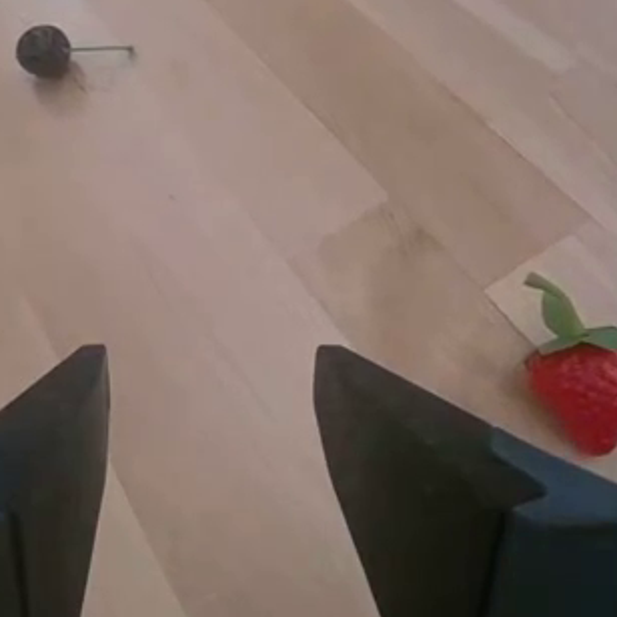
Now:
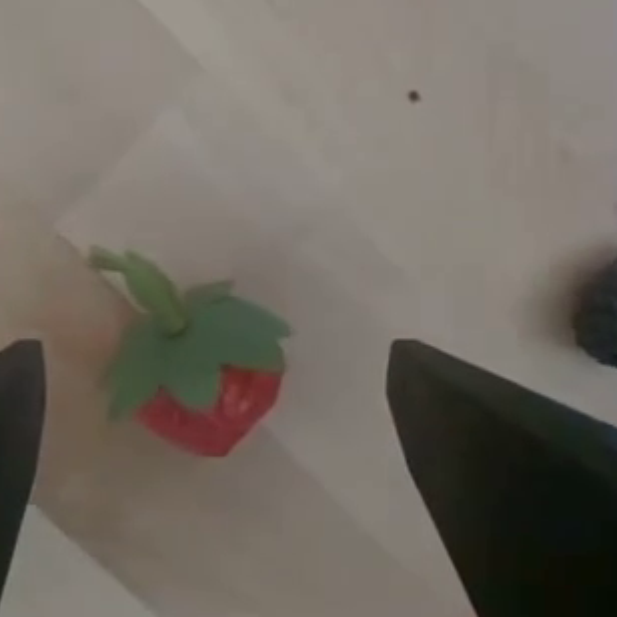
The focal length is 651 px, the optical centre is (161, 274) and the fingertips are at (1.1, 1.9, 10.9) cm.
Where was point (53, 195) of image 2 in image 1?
[485, 273]
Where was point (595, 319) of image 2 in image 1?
out of view
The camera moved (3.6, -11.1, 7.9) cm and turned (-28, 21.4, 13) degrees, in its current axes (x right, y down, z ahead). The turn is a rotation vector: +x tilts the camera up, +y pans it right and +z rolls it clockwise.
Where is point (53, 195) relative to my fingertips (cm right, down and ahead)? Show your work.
Match in image 1: (485, 273)
Lens distortion: small
Without the rotation = (485, 273) rotated by (28, -21.4, -13) degrees = (195, -107)
Shift in y = -107 - 195 = -302 px
Pixels from centre = -107 - 274 = -381 px
Depth = (focal length * move down - pixels from centre * move ahead) / shift = (651 * (-11.1) - (-381) * 7.9) / (-302) = (-7226.1 - (-3009.9)) / (-302) = -4216.2 / (-302) = 14.0 cm
Right of the camera = (x - centre x) * depth / focal length = (53 - 161) * 14.0 / 651 = -2.3 cm
Down from the camera = (y - centre y) * depth / focal length = (195 - 274) * 14.0 / 651 = -1.7 cm
Offset = (right, down, depth) - fingertips = (-2.3, -1.7, 14.0) - (1.1, 1.9, 10.9) = (-3.4, -3.6, 3.1) cm
Between the fingers? no
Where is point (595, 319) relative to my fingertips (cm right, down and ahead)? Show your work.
Match in image 1: out of view, so can't triangulate
Depth: about 14.4 cm
Right of the camera = (x - centre x) * depth / focal length = (595 - 161) * 14.4 / 651 = 9.6 cm
Down from the camera = (y - centre y) * depth / focal length = (319 - 274) * 14.4 / 651 = 1.0 cm
Offset = (right, down, depth) - fingertips = (9.6, 1.0, 14.4) - (1.1, 1.9, 10.9) = (8.5, -0.9, 3.5) cm
Between the fingers? no
